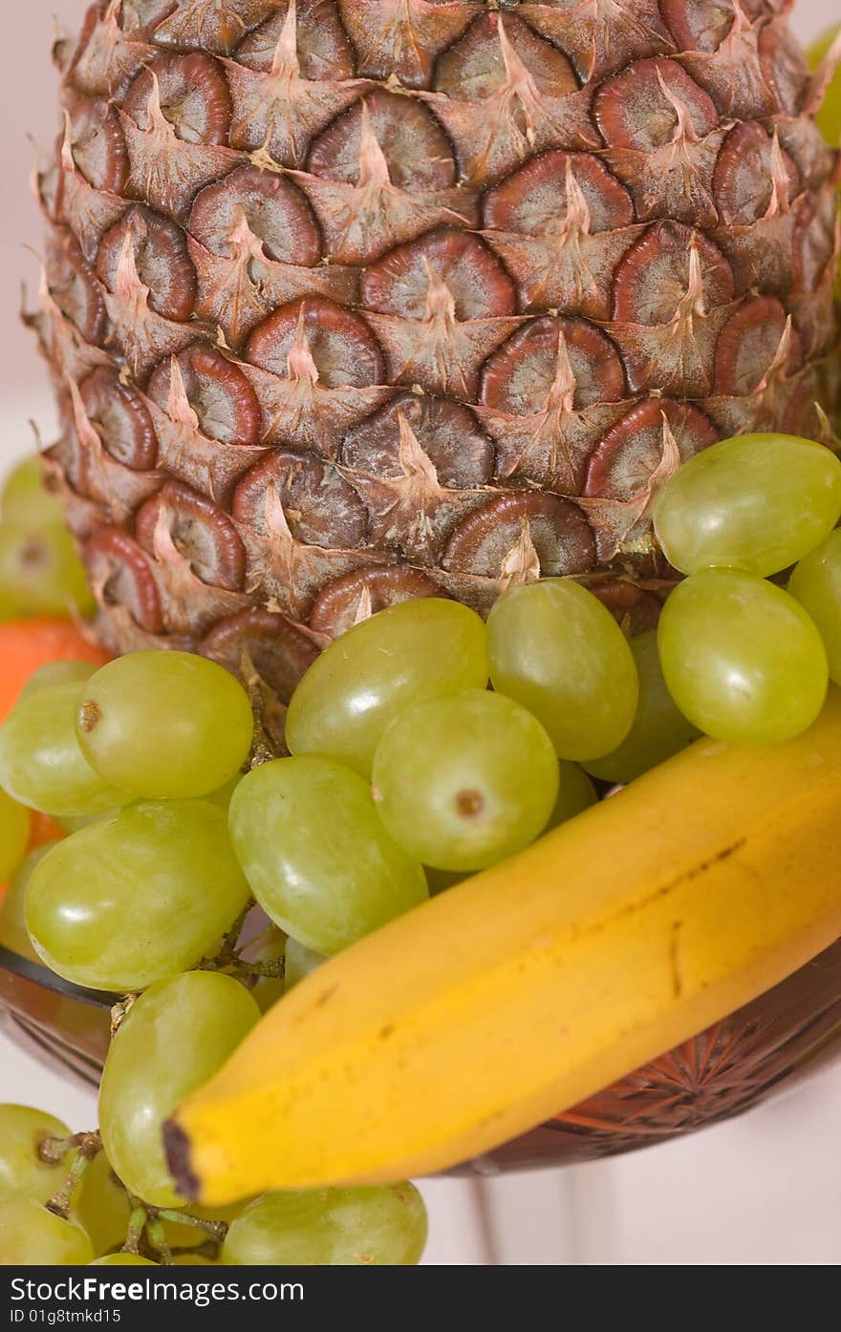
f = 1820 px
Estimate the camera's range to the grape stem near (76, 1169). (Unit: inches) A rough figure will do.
9 in.
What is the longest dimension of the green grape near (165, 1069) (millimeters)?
28 mm.
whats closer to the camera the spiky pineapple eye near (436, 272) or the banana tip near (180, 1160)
The banana tip.
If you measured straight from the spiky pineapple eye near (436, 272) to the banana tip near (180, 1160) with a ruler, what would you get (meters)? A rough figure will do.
0.12 m.
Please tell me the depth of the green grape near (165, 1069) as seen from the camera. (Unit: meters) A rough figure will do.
0.22 m.
